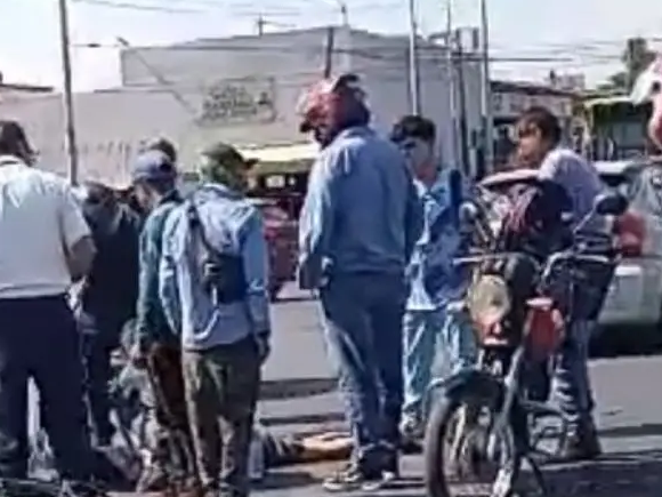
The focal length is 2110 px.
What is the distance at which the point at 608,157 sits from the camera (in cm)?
2929

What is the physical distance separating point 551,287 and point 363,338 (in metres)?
1.20

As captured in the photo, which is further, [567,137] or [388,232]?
[567,137]

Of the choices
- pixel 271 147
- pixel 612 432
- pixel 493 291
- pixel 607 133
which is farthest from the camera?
pixel 271 147

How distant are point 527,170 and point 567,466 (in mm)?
1549

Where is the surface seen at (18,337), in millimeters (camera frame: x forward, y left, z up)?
(9627, 1403, -401)

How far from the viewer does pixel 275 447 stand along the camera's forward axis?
11941mm

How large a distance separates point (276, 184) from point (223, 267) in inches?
1690

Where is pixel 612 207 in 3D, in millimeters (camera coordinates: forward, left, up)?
(10287, -1375, 201)

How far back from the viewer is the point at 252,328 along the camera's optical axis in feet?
31.7

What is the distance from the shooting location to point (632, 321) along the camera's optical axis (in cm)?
1822

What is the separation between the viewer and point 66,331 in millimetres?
9747

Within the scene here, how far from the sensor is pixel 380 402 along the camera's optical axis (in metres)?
10.6

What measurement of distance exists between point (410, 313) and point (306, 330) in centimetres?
1450

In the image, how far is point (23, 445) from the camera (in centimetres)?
966

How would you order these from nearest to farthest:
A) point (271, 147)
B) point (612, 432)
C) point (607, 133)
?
1. point (612, 432)
2. point (607, 133)
3. point (271, 147)

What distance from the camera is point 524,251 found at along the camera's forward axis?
9.96 meters

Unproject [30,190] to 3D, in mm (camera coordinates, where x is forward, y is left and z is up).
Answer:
(9717, 1365, 265)

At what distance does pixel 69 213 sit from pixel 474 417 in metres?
2.13

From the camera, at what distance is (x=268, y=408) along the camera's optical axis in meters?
15.6

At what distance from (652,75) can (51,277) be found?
2856 millimetres

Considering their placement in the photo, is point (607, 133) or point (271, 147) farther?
point (271, 147)

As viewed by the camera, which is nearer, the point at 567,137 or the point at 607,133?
the point at 567,137
